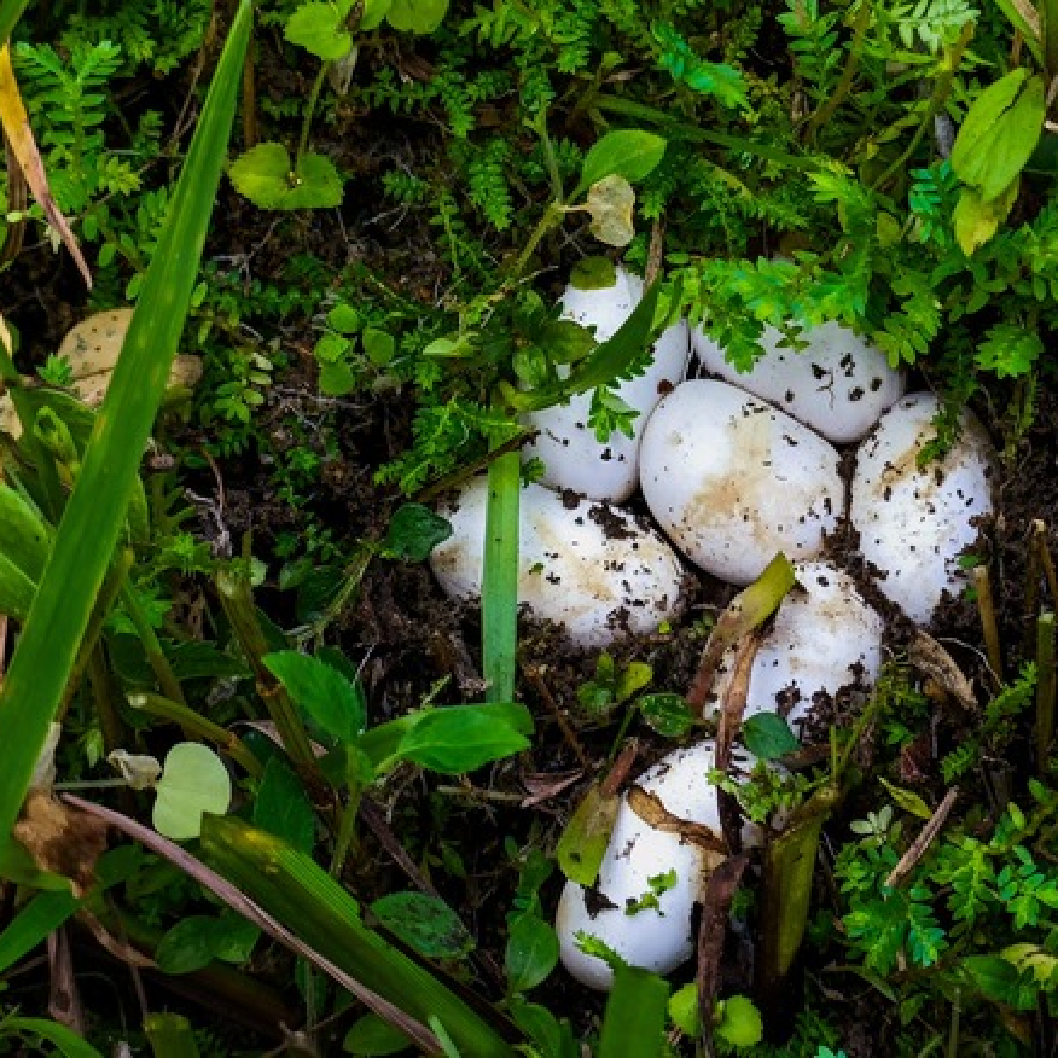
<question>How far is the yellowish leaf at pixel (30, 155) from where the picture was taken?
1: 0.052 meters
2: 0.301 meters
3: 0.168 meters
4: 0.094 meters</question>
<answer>2</answer>
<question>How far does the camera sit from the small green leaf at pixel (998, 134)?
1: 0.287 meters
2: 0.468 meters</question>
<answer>1</answer>
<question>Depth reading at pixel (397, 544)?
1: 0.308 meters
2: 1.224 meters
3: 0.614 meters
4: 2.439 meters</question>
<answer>1</answer>
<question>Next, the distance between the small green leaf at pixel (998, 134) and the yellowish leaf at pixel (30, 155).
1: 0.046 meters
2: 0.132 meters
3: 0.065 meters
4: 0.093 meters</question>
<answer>2</answer>
